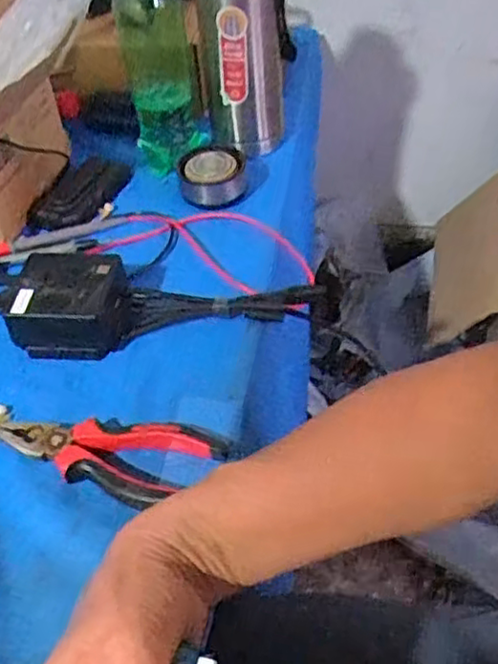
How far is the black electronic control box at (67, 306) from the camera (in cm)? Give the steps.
Edges: (3, 314), (131, 314)
Actual size ≈ 10.1 cm
Size in pixels = 131 - 3 = 128 px
Focal length ≈ 680 px
Distance from the camera = focal length * actual size / size in pixels = 680 * 10.1 / 128 = 53.7 cm
